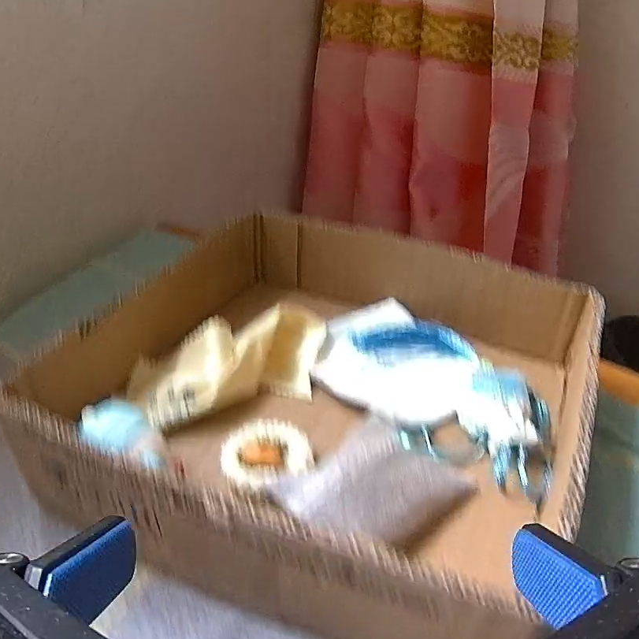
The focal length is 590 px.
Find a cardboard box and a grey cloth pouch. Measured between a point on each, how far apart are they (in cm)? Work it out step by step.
Cardboard box: at (440, 607), depth ≈ 18.7 cm
Grey cloth pouch: at (378, 490), depth ≈ 26.1 cm
Offset in the image plane ≈ 3.2 cm
Depth offset = 26.1 - 18.7 = 7.4 cm
Total distance = √(offset in the image plane² + depth offset²) = √(3.2² + 7.4²) = 8.1 cm
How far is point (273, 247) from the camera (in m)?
0.425
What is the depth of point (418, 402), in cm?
33.3
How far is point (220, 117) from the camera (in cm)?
59.6
